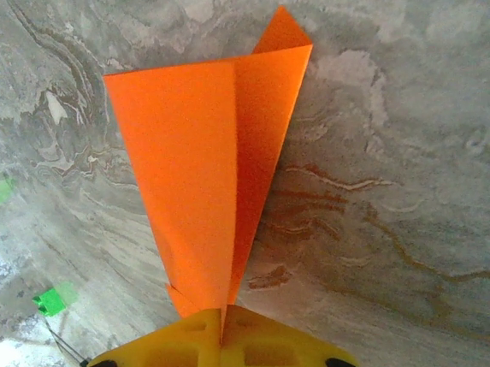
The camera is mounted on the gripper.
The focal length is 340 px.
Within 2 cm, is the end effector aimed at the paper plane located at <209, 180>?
Nope
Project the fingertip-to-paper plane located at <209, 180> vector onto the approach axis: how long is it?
2 cm
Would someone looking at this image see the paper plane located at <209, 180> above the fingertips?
Yep
